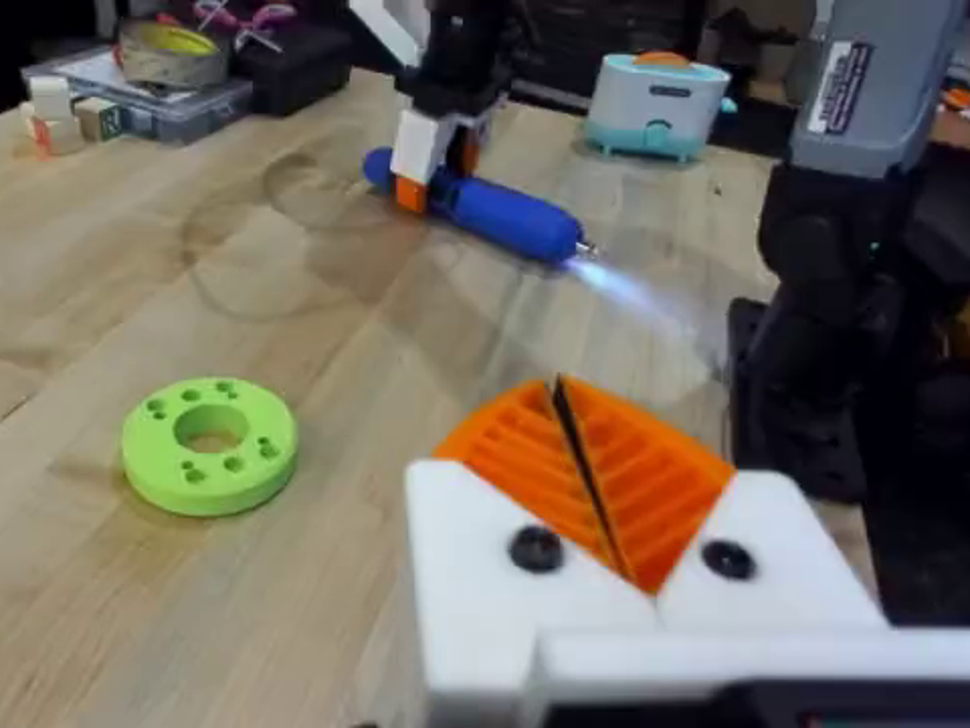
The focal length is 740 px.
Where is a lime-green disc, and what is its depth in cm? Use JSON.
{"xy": [209, 433], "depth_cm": 39.4}
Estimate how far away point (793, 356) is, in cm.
44.1
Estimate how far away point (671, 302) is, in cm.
56.5
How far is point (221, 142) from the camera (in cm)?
72.6
